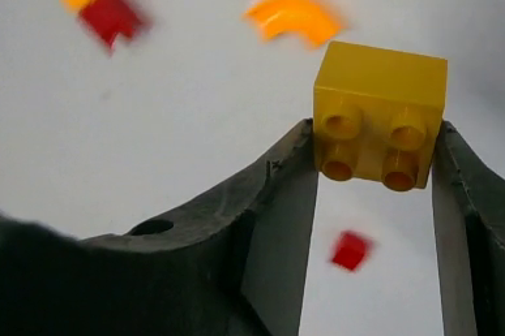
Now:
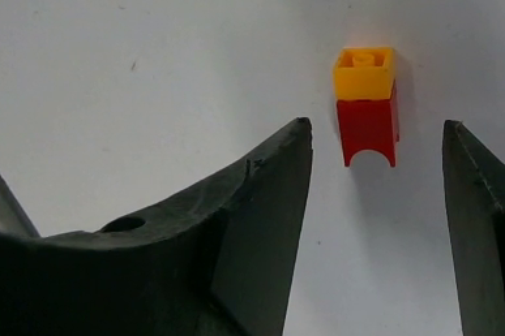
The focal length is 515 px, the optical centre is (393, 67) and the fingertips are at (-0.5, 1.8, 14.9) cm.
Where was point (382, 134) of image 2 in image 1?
[122, 16]
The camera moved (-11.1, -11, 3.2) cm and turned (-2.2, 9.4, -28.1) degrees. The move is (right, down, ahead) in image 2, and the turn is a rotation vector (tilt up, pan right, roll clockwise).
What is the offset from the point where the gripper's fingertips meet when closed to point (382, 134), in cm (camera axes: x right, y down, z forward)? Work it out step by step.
Same point in image 1: (122, 16)
Lens distortion: small
With the camera's turn undone = (122, 16) rotated by (2.2, -9.4, 28.1) degrees = (73, -167)
Shift in x = 73 − 382 = -309 px
Pixels from centre = 73 − 393 = -320 px
Depth = (focal length × move right − pixels from centre × move ahead) / shift = (515 × (-11.1) − (-320) × 3.2) / (-309) = (-5716.5 − (-1024)) / (-309) = -4692.5 / (-309) = 15.2 cm
Right of the camera = (x − centre x) × depth / focal length = (382 − 393) × 15.2 / 515 = -0.3 cm
Down from the camera = (y − centre y) × depth / focal length = (134 − 67) × 15.2 / 515 = 2.0 cm
Offset = (right, down, depth) − fingertips = (-0.3, 2.0, 15.2) − (-0.5, 1.8, 14.9) = (0.2, 0.2, 0.3) cm
Between the fingers? yes
